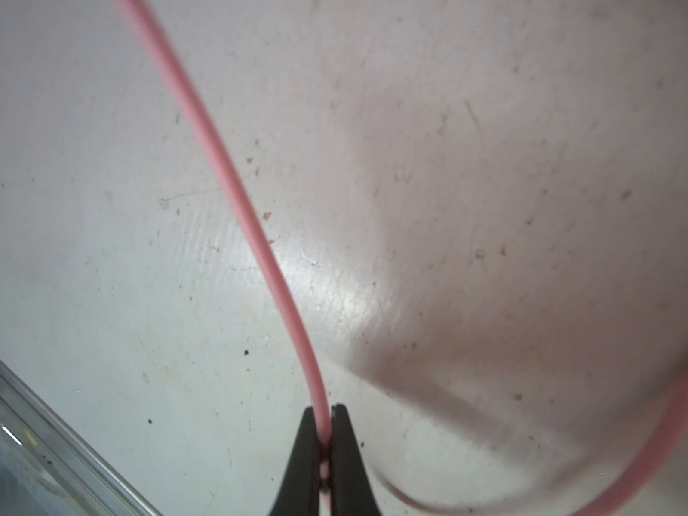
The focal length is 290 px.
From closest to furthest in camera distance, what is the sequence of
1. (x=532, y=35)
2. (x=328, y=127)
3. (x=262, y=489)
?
1. (x=532, y=35)
2. (x=328, y=127)
3. (x=262, y=489)

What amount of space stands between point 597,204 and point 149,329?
19.2 centimetres

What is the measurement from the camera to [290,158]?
103 millimetres

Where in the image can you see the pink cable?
[238,188]

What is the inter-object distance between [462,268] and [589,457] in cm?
6.5

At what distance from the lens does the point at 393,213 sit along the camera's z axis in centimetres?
9.6

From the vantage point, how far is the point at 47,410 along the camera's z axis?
220mm

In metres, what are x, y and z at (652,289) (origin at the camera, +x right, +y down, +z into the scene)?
(0.078, 0.007, 0.079)

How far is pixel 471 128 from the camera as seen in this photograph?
8.3 cm

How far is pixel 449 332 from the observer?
0.323 ft

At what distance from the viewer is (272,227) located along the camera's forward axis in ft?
0.366

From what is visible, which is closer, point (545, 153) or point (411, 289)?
point (545, 153)

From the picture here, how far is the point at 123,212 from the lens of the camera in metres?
0.138

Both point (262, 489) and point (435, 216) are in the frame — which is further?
point (262, 489)

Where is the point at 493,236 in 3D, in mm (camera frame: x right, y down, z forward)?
(44, -6, 88)

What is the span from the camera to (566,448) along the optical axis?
0.095 metres

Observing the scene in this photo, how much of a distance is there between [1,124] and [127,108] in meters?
0.110

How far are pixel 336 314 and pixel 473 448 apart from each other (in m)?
0.065
